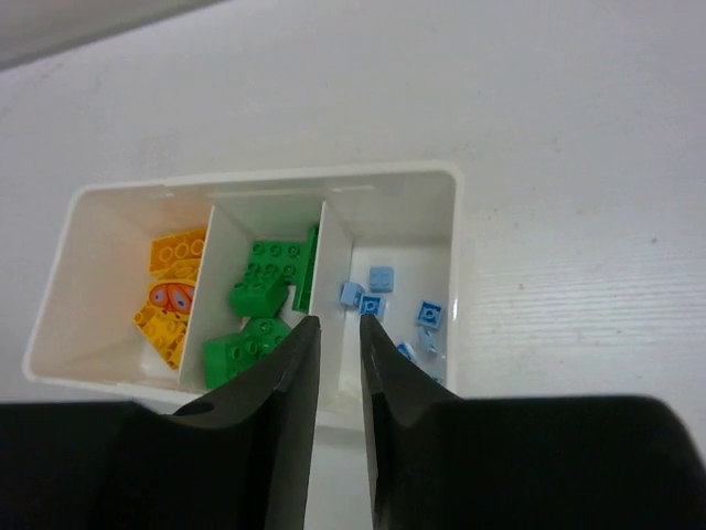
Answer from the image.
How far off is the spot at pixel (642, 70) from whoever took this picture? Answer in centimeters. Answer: About 31.5 cm.
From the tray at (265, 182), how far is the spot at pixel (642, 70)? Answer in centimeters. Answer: About 28.5 cm.
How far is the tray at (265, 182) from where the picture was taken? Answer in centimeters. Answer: About 27.5 cm.
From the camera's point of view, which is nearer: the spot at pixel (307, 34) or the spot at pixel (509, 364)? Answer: The spot at pixel (509, 364).
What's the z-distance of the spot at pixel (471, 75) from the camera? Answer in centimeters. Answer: About 35.7 cm.
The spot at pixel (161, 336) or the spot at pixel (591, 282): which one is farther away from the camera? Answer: The spot at pixel (161, 336).
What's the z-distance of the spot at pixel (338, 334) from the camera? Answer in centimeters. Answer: About 30.6 cm.
